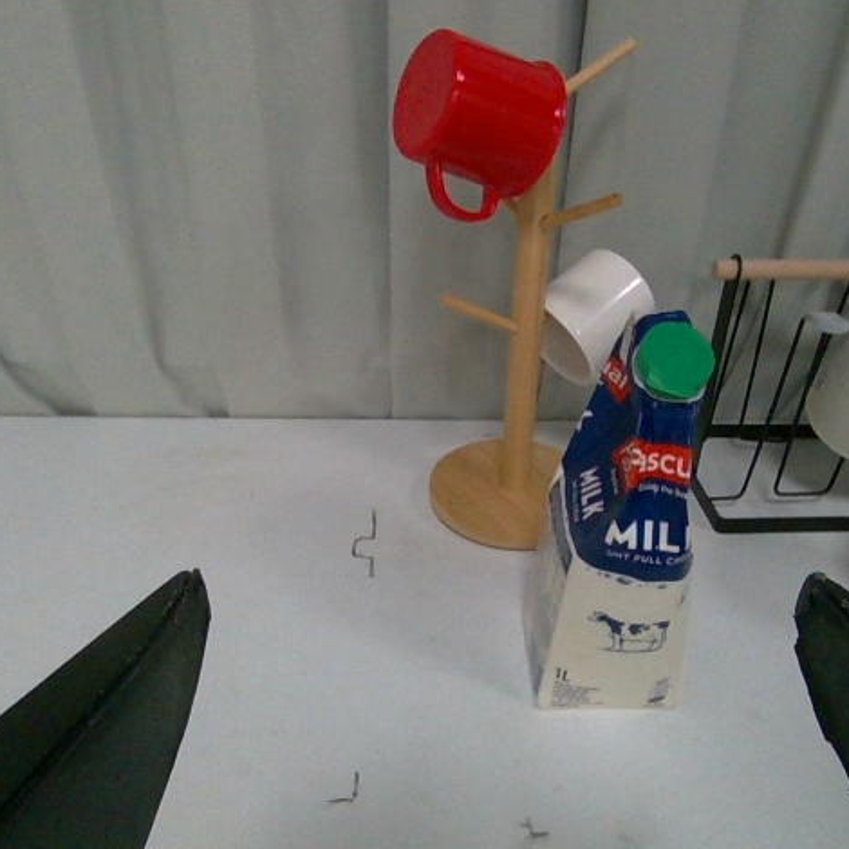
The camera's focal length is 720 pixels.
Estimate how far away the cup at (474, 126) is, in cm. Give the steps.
True size ~ 8.2 cm
Endpoints: (445, 213), (500, 51)
Size in the image = sqrt((500 - 445)**2 + (213 - 51)**2) = 171 px
Depth = focal length * true size / size in the image = 720 * 8.2 / 171 = 34.5 cm
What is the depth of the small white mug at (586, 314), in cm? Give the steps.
True size ~ 8.9 cm
Endpoints: (547, 364), (629, 263)
Size in the image = sqrt((629 - 547)**2 + (364 - 263)**2) = 130 px
Depth = focal length * true size / size in the image = 720 * 8.9 / 130 = 49.3 cm
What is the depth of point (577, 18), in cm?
45.3
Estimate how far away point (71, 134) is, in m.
0.471
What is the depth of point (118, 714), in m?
0.076
